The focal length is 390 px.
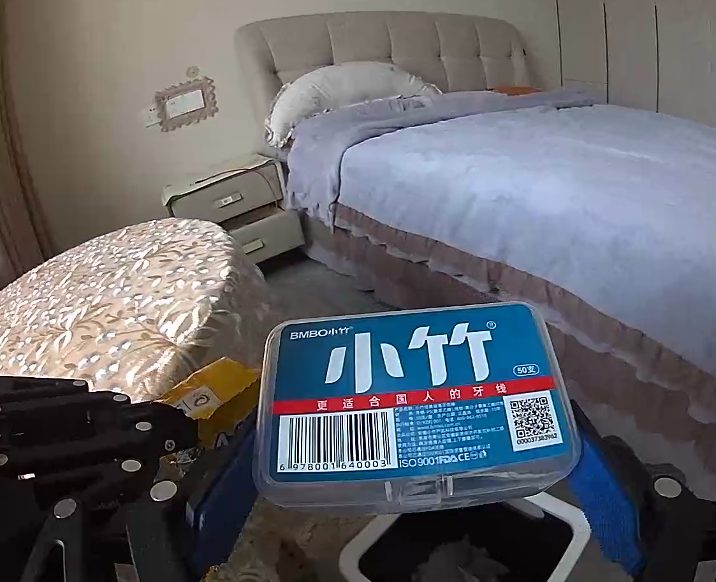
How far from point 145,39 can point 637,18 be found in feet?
10.282

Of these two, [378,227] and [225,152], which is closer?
[378,227]

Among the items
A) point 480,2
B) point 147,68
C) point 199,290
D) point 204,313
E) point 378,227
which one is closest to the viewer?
point 204,313

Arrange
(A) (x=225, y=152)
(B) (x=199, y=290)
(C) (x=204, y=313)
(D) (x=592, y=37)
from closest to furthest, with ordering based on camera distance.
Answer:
1. (C) (x=204, y=313)
2. (B) (x=199, y=290)
3. (A) (x=225, y=152)
4. (D) (x=592, y=37)

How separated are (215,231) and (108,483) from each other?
44.9 cm

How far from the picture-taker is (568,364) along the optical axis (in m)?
0.659

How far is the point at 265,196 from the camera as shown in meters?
1.492

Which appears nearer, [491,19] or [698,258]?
[698,258]

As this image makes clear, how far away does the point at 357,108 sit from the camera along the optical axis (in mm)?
1436

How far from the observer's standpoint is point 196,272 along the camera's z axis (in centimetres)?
38.9

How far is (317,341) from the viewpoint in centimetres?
10.8

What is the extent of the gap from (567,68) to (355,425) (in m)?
3.575

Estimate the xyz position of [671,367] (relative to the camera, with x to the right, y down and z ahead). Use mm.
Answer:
(462, 111, 439)

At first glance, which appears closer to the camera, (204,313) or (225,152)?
(204,313)

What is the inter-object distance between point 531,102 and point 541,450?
1.921 m

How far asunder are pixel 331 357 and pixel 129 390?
211 millimetres

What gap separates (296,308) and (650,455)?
1128 mm

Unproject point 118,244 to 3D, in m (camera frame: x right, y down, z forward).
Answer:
(-0.414, -0.082, 0.577)

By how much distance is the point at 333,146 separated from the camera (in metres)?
1.160

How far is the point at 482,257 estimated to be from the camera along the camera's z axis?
2.480ft

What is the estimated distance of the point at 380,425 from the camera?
0.089 m

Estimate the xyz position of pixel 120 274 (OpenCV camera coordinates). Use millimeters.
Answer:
(-315, -25, 447)

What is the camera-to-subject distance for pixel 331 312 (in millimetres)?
1281
